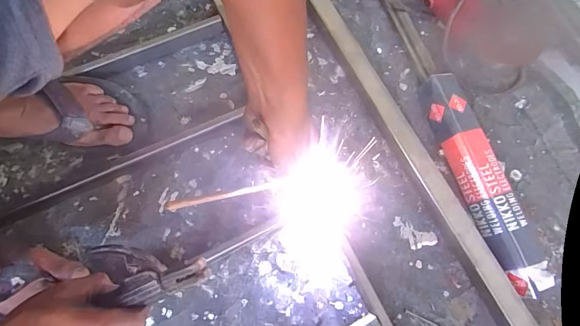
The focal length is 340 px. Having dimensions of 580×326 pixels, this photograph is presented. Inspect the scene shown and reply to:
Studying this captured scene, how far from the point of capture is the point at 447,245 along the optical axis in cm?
50.4

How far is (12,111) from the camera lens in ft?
1.47

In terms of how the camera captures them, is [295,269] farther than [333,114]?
No

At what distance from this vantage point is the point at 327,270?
491 mm

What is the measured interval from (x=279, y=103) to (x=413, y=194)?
0.31m

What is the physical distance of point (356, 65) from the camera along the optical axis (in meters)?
0.57

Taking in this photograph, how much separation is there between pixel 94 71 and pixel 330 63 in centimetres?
39.2

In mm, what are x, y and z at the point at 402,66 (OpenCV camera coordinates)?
(196, -168, 599)

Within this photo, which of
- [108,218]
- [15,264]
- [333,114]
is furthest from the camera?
[333,114]

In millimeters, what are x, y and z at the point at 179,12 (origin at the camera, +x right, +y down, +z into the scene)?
(-199, -271, 620)

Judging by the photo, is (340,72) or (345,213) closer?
(345,213)

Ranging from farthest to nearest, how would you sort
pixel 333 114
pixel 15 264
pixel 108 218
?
pixel 333 114 → pixel 108 218 → pixel 15 264

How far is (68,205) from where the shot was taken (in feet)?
1.65

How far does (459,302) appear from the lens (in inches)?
18.95

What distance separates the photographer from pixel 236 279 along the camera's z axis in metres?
0.48

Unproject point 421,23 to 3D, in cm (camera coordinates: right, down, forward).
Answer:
(24.1, -25.7, 63.1)

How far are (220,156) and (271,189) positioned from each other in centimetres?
9.8

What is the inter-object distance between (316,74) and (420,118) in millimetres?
188

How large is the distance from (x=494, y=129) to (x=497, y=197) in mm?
138

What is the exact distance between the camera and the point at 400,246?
0.50m

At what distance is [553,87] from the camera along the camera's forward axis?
1.908ft

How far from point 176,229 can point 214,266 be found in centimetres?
7.7

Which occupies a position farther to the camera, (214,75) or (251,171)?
(214,75)
